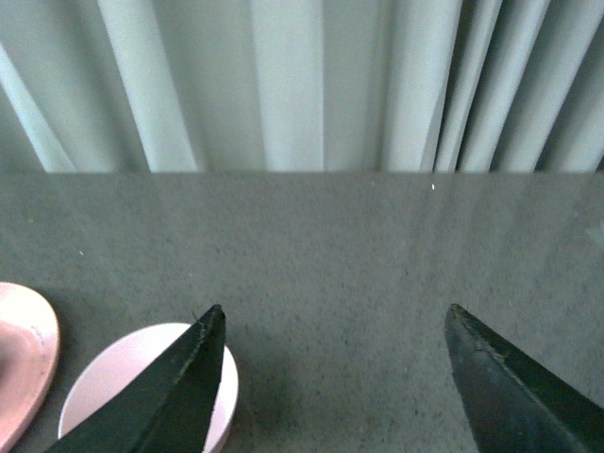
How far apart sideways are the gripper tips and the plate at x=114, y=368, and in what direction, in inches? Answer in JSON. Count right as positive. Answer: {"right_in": -6.1}
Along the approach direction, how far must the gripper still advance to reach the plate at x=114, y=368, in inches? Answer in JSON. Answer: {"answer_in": 4.8}
